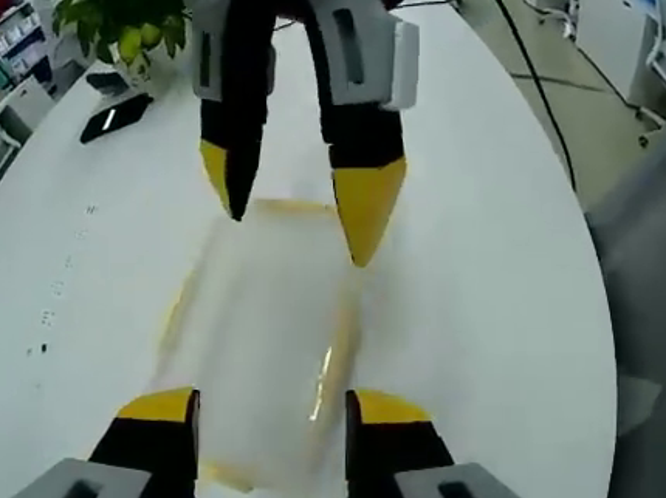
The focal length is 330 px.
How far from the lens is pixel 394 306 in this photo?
9.82 inches

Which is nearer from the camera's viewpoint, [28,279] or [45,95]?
[28,279]

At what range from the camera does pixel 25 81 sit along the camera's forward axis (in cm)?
166.9

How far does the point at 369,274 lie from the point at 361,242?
0.452ft

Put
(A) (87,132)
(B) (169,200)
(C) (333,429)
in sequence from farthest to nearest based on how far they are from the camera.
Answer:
(A) (87,132) → (B) (169,200) → (C) (333,429)

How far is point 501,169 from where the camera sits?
0.30m

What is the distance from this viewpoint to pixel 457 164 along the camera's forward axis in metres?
0.31

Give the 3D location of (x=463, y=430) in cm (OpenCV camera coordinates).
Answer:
(9.8, 12.6, 19.3)

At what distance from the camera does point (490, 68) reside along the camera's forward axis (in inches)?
15.61

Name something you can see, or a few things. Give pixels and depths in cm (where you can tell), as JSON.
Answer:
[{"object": "clear container", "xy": [257, 353]}, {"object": "white table", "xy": [480, 274], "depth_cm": 25.1}]

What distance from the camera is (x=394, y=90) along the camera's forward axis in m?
0.10

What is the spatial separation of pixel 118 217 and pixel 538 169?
499mm

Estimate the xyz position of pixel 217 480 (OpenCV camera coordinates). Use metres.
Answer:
(-0.075, 0.172, 0.186)

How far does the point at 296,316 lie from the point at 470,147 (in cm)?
24.9

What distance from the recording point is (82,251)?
33.0cm

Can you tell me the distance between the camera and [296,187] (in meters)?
0.33

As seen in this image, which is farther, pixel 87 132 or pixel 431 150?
pixel 87 132

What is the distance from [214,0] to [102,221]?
35.8cm
